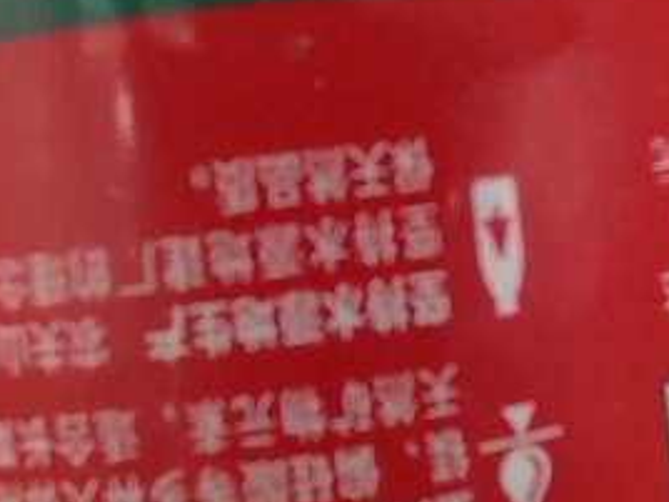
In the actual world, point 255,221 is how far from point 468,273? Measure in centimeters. 1.1 cm
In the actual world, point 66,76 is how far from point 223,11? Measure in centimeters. 0.8 cm
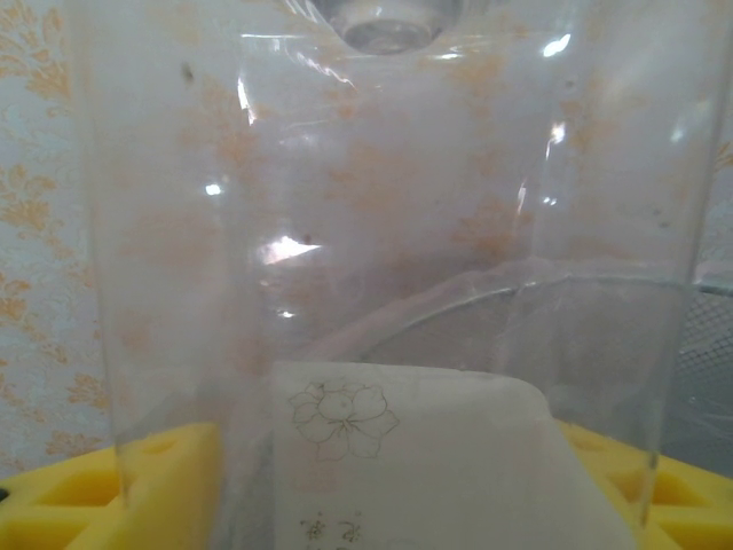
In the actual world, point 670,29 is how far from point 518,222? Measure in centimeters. 13.7 cm
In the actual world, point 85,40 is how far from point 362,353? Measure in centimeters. 21.2 cm
